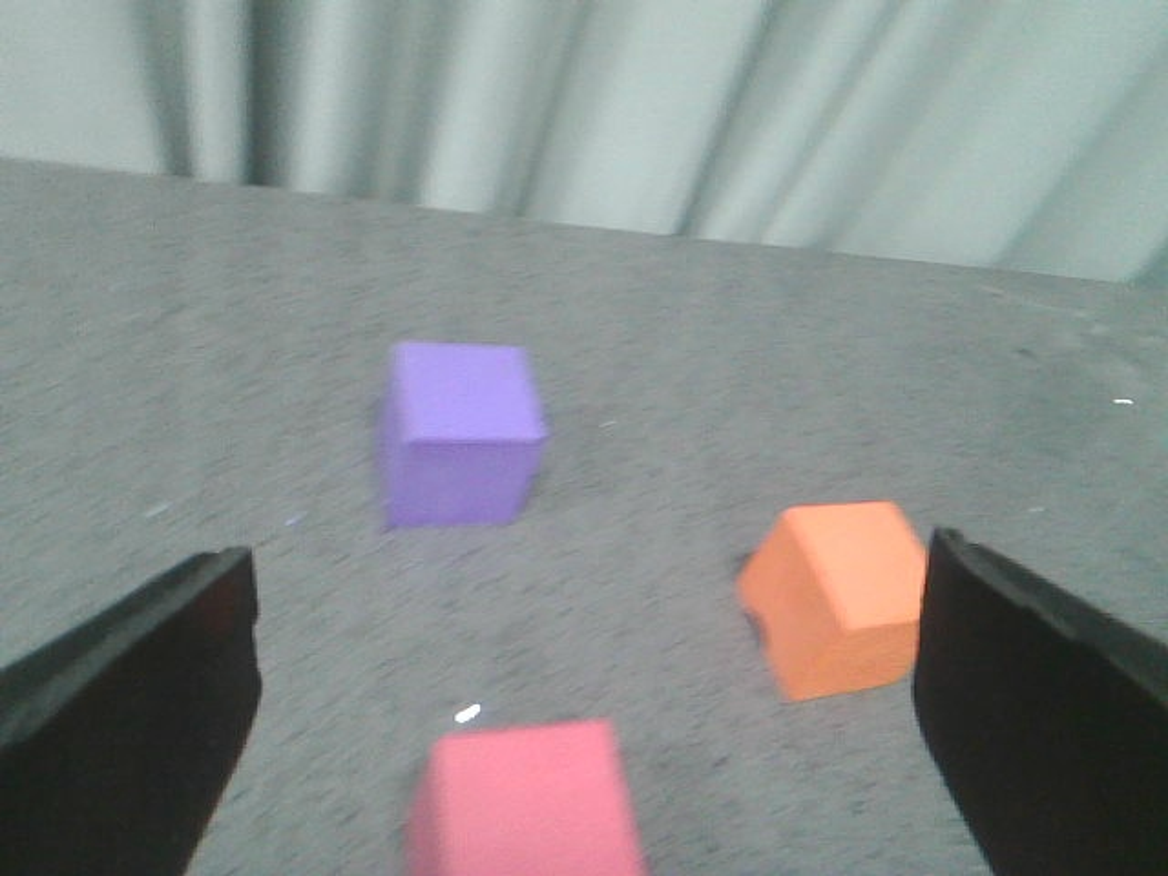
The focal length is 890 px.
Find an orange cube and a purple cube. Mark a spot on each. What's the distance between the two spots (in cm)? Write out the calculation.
Orange cube: pixel (833, 584), depth ≈ 37.5 cm
Purple cube: pixel (464, 433), depth ≈ 38.0 cm
Gap in the image plane ≈ 16.7 cm
Depth gap = 38.0 - 37.5 = 0.5 cm
Distance = √(gap in the image plane² + depth gap²) = √(16.7² + 0.5²) = 16.7 cm
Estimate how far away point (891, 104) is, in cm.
63.6
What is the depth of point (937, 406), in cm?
59.8
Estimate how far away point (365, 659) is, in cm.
35.9
